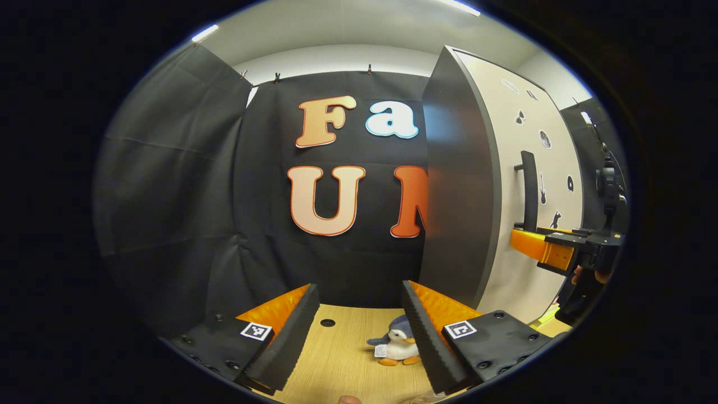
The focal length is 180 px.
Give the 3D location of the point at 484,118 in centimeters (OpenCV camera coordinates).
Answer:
(21.1, -15.9, 20.7)

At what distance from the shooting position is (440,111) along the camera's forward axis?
39.4cm

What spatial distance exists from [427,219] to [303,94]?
0.89m

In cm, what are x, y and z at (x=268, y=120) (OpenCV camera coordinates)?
(-44.4, -47.3, 73.4)

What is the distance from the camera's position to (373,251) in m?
0.68

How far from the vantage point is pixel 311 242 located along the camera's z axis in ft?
2.30

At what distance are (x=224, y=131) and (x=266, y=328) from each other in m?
0.91

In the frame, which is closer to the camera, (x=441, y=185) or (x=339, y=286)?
(x=441, y=185)

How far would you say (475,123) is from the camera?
9.21 inches

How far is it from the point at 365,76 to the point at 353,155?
574 millimetres

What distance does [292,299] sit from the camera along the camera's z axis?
11.1 centimetres

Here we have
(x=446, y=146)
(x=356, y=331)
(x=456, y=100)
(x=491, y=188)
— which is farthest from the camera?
(x=356, y=331)

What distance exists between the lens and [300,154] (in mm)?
727

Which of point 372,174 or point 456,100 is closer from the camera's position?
point 456,100

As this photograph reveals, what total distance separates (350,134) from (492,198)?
25.54 inches

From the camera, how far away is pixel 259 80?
74.1 cm

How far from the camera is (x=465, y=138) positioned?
0.28 m

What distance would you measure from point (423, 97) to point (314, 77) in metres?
0.64

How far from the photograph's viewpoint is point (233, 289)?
1.990ft

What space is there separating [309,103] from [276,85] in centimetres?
32.3

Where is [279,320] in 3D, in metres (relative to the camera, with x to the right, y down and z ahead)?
(-0.048, 0.081, 0.081)

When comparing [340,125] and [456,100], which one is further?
[340,125]

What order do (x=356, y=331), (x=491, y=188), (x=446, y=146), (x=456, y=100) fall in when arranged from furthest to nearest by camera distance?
1. (x=356, y=331)
2. (x=446, y=146)
3. (x=456, y=100)
4. (x=491, y=188)
